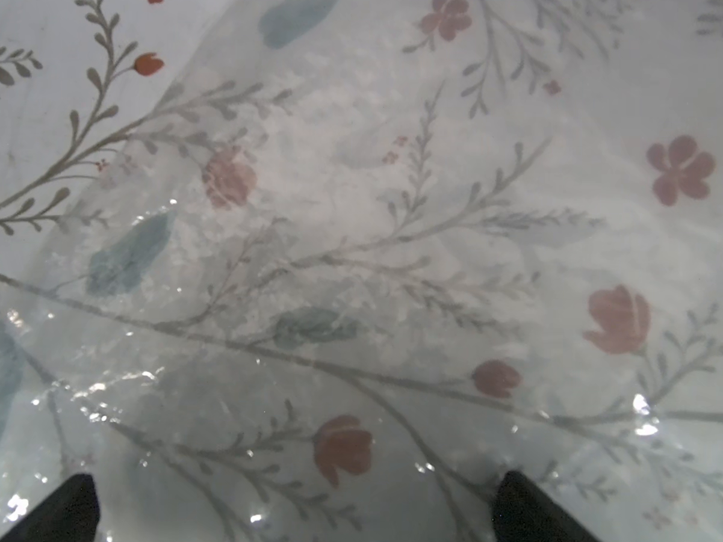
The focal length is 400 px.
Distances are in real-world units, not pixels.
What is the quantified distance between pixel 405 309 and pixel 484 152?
4.5 centimetres

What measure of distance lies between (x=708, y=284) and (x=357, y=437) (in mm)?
93

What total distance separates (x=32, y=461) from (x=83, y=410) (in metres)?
0.019

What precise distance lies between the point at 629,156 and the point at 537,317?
0.046 m

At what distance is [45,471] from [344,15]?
0.146m

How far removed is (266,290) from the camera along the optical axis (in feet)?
0.350

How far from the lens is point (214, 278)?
0.106 meters

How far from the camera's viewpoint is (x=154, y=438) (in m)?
0.100

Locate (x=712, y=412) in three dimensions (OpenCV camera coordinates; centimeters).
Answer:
(8.1, 3.1, 11.1)

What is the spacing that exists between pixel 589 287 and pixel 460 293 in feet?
0.103

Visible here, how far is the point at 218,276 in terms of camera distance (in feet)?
0.348

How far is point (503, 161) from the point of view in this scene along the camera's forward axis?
4.52 inches

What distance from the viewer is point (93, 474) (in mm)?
98

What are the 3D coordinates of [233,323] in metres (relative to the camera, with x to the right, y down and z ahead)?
(-0.035, 0.013, 0.105)

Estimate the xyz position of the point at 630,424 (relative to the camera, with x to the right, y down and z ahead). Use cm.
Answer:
(6.3, 3.4, 11.0)

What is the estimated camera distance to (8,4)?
4.33 inches

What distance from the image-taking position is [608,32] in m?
0.120

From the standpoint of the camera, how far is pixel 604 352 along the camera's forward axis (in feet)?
0.365
